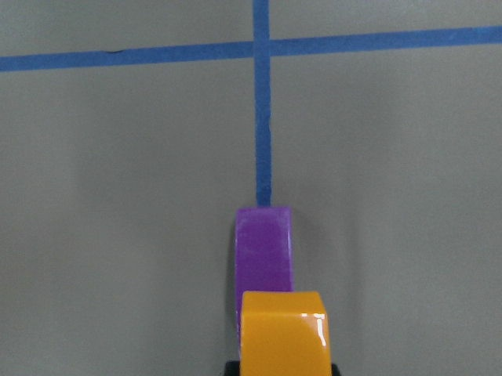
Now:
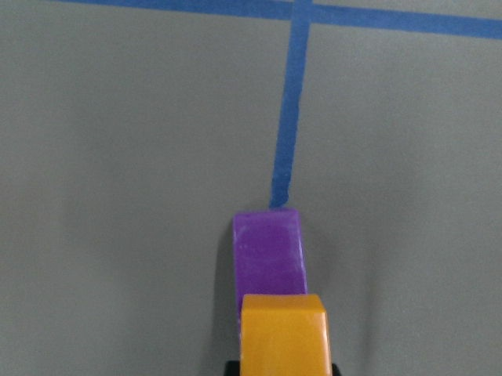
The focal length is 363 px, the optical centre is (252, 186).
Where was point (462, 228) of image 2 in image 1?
[423, 214]
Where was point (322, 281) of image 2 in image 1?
[309, 273]
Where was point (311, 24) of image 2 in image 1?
[271, 57]
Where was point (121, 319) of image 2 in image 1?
[148, 324]
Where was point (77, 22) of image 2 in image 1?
[78, 83]
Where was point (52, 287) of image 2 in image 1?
[90, 304]
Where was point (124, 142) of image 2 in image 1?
[130, 178]
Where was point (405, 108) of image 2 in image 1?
[361, 118]
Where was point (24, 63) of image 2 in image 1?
[41, 123]
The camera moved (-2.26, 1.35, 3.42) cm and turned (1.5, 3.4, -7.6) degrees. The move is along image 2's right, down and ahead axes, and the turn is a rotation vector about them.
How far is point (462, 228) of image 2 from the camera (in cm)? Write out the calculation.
Same point in image 1: (423, 214)
Lens distortion: small
Corrected for the turn = (423, 214) rotated by (-1.5, -3.4, 7.6) degrees = (392, 243)
Disparity in x = 392 − 462 = -70 px
Pixels from centre = 392 − 252 = 140 px
Depth = (focal length × move right − pixels from centre × move ahead) / disparity = (363 × (-2.26) − 140 × 3.42) / (-70) = (-820.38 − 478.8) / (-70) = -1299.18 / (-70) = 18.6 cm
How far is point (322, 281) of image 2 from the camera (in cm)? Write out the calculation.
Same point in image 1: (309, 273)
Lens distortion: small
Corrected for the turn = (309, 273) rotated by (-1.5, -3.4, 7.6) degrees = (275, 288)
Disparity in x = 275 − 322 = -47 px
Pixels from centre = 275 − 252 = 23 px
Depth = (focal length × move right − pixels from centre × move ahead) / disparity = (363 × (-2.26) − 23 × 3.42) / (-47) = (-820.38 − 78.66) / (-47) = -899.04 / (-47) = 19.1 cm
